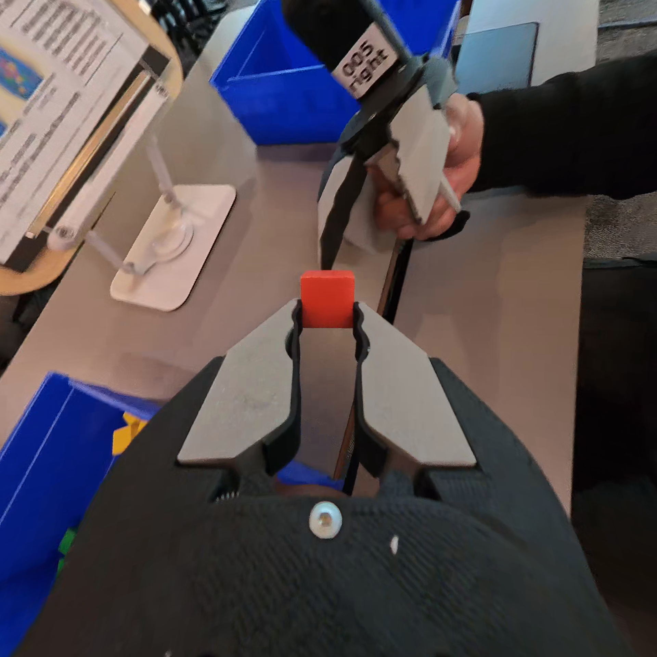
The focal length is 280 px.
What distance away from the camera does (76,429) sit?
0.964ft

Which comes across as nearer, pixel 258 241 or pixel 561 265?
pixel 561 265

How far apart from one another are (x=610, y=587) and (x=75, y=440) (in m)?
0.597

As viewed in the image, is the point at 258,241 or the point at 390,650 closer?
the point at 390,650

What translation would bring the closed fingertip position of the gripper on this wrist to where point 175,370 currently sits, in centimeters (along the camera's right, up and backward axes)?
(-19.7, -6.8, -20.3)

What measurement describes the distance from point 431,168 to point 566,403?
223 millimetres

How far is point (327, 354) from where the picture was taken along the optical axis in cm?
30.3

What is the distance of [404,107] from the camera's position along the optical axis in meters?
0.166

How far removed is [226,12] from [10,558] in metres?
3.976

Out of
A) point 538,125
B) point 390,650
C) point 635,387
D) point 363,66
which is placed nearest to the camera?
point 390,650

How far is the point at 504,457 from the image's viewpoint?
0.211ft

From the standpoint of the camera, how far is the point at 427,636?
38 millimetres

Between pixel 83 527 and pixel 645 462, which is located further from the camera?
pixel 645 462

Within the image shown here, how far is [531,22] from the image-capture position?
38.7 centimetres

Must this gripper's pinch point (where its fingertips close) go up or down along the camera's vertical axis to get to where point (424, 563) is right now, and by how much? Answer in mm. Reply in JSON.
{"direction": "down", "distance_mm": 53}

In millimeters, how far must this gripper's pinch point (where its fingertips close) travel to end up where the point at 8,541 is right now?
385

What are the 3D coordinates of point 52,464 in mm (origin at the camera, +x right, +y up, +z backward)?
(-280, -137, -279)

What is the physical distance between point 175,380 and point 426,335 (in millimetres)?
308

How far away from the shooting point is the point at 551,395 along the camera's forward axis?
0.762ft

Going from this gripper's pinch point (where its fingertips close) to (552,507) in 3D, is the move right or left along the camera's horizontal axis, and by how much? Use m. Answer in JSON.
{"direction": "right", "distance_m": 0.045}

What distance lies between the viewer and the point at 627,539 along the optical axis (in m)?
0.305

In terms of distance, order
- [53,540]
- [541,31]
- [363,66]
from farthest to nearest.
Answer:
1. [541,31]
2. [53,540]
3. [363,66]

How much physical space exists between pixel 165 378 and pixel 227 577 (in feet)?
1.211

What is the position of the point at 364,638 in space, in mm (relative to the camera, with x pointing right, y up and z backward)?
(5, -42, -38)

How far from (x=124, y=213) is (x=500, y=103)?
60.0 centimetres

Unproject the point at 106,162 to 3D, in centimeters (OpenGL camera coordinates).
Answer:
(-22.1, 16.6, -27.5)

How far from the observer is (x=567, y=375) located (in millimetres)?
234
